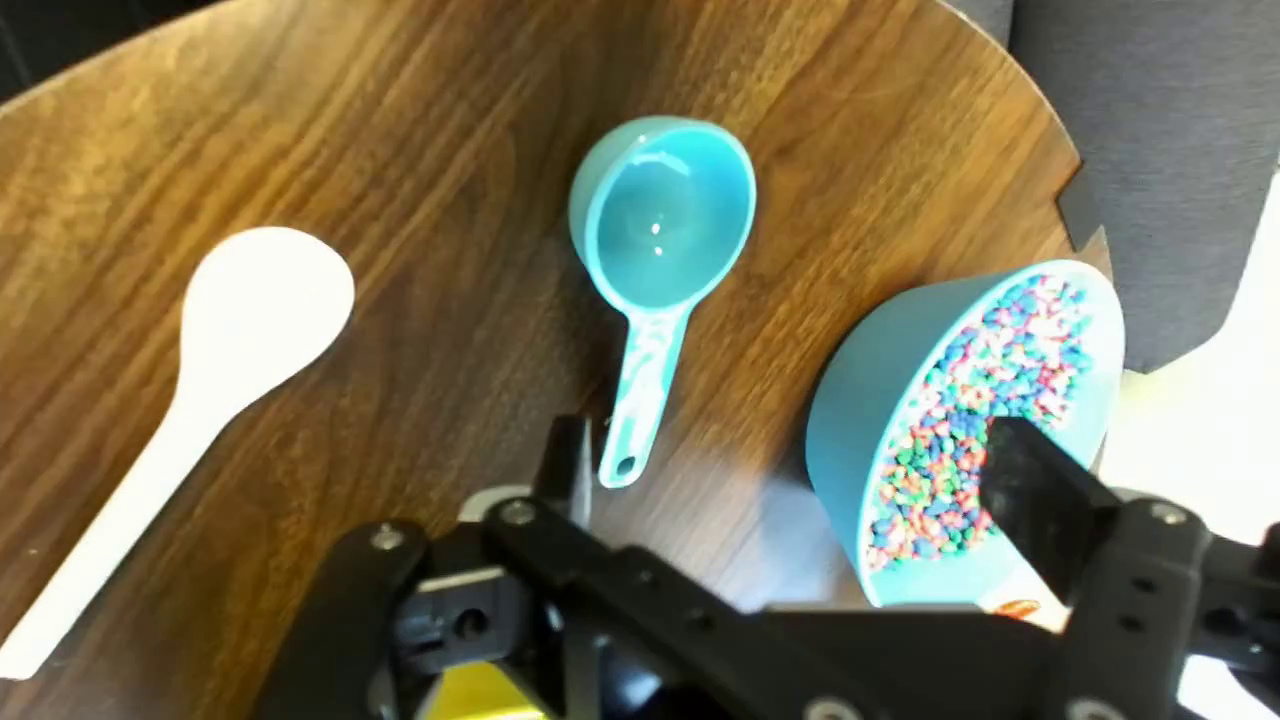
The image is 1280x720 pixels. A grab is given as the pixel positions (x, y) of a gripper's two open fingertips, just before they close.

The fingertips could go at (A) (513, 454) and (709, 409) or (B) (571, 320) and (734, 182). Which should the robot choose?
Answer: B

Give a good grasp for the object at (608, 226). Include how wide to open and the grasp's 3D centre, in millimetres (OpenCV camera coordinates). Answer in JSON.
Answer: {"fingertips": [[511, 277], [690, 329]], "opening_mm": 77, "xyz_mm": [-13, -20, 254]}

